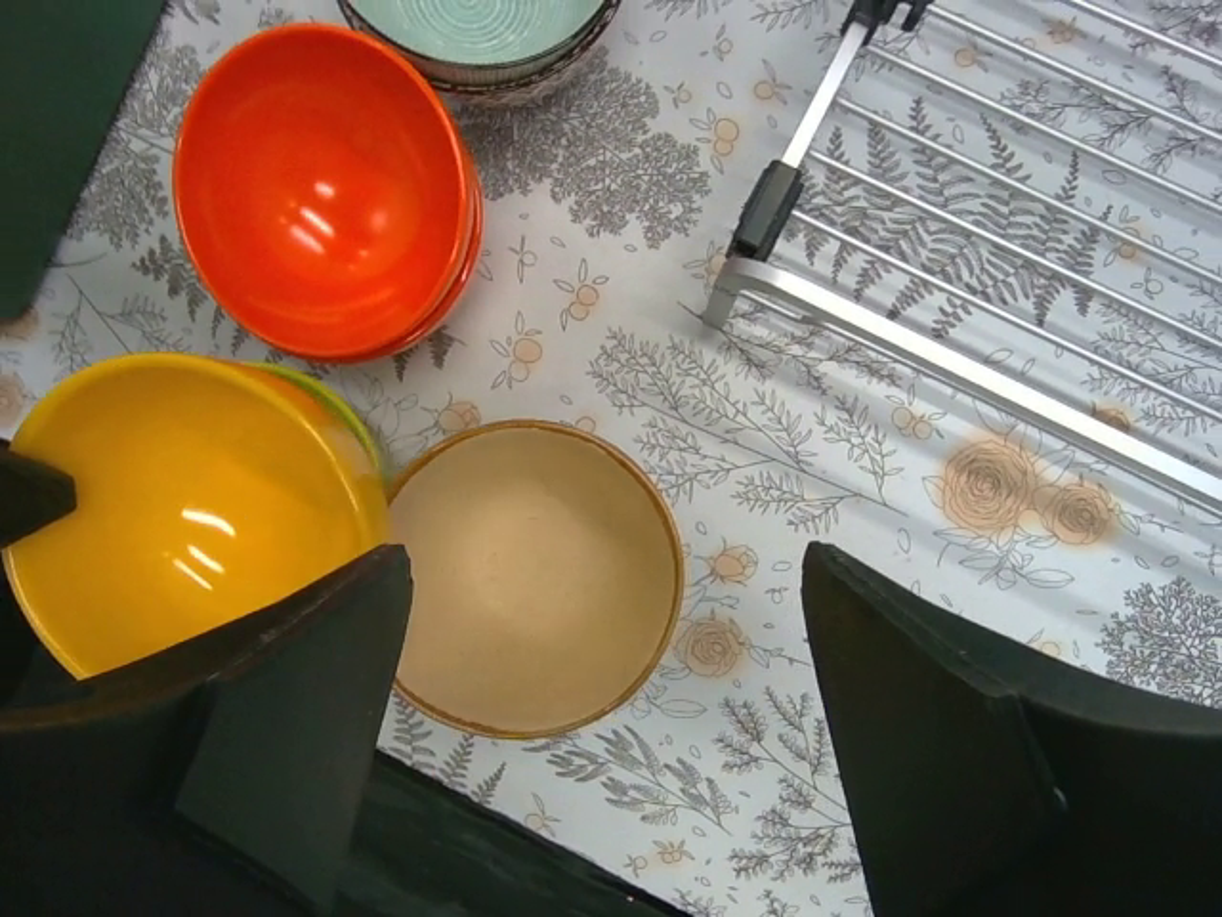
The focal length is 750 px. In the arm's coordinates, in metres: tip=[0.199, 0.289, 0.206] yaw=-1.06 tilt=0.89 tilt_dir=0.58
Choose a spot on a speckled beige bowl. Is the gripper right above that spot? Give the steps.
Speckled beige bowl: pixel (541, 539)
Where the gripper would land: (637, 525)
Gap right in the picture: about -0.042 m
Gap up in the picture: about -0.009 m
Picture right, in the arm's axes = (cos(yaw), sin(yaw)) = (cos(-1.06), sin(-1.06)) = (0.489, -0.872)
Picture up, in the arm's axes = (-sin(yaw), cos(yaw)) = (0.872, 0.489)
Move = gap right * picture right + gap up * picture up = -0.042 * (0.489, -0.872) + (-0.009) * (0.872, 0.489) = (-0.028, 0.032) m
Goal = tip + move = (0.199, 0.289) + (-0.028, 0.032) = (0.171, 0.321) m
Distance to move = sqrt((-0.028)^2 + 0.032^2) = 0.043 m
Lined up (within 0.02 m)? 0.043 >= 0.02, so no
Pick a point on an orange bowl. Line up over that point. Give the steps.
Orange bowl: pixel (325, 180)
Where the gripper would land: (637, 525)
Gap right in the picture: about -0.122 m
Gap up in the picture: about 0.134 m
Picture right, in the arm's axes = (cos(yaw), sin(yaw)) = (cos(-1.06), sin(-1.06)) = (0.489, -0.872)
Picture up, in the arm's axes = (-sin(yaw), cos(yaw)) = (0.872, 0.489)
Move = gap right * picture right + gap up * picture up = -0.122 * (0.489, -0.872) + 0.134 * (0.872, 0.489) = (0.057, 0.172) m
Goal = tip + move = (0.199, 0.289) + (0.057, 0.172) = (0.256, 0.461) m
Distance to move = sqrt(0.057^2 + 0.172^2) = 0.181 m
Already lined up (within 0.02 m)? 0.181 >= 0.02, so no
